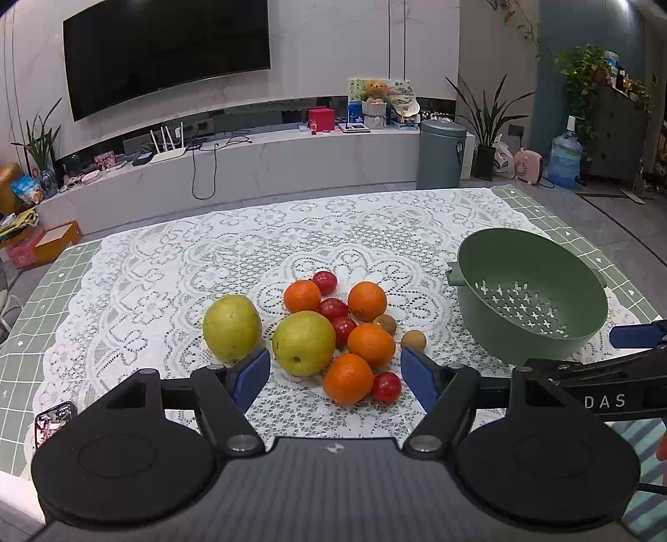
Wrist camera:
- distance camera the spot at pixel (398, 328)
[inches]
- 13.8 inches
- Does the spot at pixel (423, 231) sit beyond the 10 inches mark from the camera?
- Yes
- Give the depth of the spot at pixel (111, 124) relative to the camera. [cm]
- 133.1 centimeters
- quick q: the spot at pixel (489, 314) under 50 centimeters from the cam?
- Yes
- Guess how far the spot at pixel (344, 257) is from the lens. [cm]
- 46.3 centimeters
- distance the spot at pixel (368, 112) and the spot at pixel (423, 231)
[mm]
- 1405 millimeters
